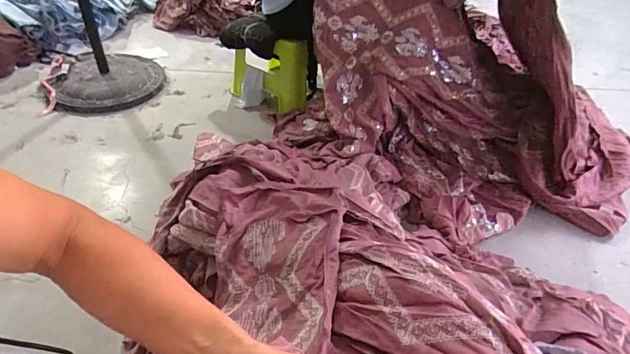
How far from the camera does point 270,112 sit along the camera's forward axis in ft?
4.344

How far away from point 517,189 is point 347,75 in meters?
0.580

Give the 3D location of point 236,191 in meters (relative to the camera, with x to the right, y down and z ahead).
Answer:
(-0.140, 0.026, 0.678)

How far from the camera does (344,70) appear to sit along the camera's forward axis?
1091 millimetres

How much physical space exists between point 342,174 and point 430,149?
1.113 feet

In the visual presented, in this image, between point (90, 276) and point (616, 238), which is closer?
point (90, 276)

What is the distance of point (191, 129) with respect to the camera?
4.093 ft

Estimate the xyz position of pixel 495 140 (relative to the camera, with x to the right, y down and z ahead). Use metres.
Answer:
(0.525, -0.106, 1.137)

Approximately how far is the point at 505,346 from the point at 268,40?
1.053 m

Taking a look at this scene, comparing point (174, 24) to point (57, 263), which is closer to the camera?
point (57, 263)

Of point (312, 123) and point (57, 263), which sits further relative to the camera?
point (312, 123)

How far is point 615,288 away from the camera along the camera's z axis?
0.925m

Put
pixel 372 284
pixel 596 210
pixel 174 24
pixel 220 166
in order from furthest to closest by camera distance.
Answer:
pixel 174 24 > pixel 596 210 > pixel 220 166 > pixel 372 284

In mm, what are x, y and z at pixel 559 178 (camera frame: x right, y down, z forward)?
(664, 5, 1065)

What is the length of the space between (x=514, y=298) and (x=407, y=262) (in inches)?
12.62

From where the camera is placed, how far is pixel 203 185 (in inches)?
29.43

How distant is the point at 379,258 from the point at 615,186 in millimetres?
1013

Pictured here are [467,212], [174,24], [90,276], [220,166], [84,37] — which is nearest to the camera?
[90,276]

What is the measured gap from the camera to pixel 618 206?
1097 mm

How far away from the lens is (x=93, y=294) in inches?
12.05

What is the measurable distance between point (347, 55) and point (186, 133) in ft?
1.833

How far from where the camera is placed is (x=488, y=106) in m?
1.097

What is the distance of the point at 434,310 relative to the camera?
44.6 cm
